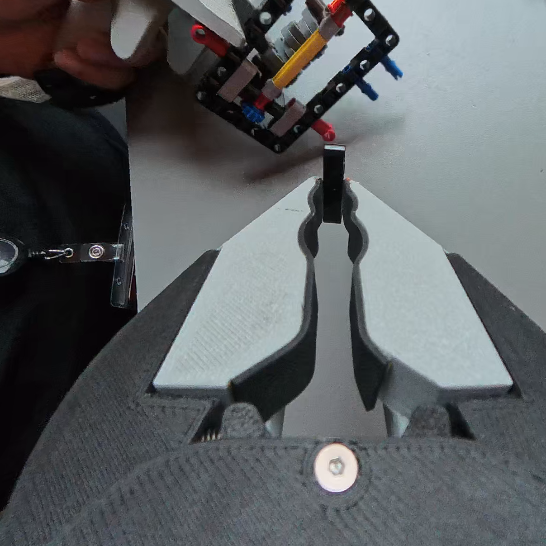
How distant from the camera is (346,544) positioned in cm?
4.8

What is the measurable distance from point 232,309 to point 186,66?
0.17 metres

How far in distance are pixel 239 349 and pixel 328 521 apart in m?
0.03

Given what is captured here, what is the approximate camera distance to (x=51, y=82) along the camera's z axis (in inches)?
9.15

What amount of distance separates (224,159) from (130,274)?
0.11 metres

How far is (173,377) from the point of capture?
73 millimetres

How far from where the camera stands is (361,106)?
0.20 metres

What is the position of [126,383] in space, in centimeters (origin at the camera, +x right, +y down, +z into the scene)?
(-2.5, 1.8, 7.3)

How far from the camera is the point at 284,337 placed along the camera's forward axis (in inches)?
2.98

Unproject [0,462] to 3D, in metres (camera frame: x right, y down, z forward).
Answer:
(-0.184, 0.126, 0.315)

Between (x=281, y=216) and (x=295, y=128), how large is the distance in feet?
0.32

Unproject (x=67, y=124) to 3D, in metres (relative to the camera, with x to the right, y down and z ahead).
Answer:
(-0.173, -0.132, 0.333)

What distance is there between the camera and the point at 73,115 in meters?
0.35

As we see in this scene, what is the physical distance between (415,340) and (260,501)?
0.04 m

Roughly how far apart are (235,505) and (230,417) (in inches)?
0.54

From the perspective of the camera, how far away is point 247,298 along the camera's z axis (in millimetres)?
85

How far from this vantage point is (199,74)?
0.24 meters

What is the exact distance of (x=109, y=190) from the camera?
322mm
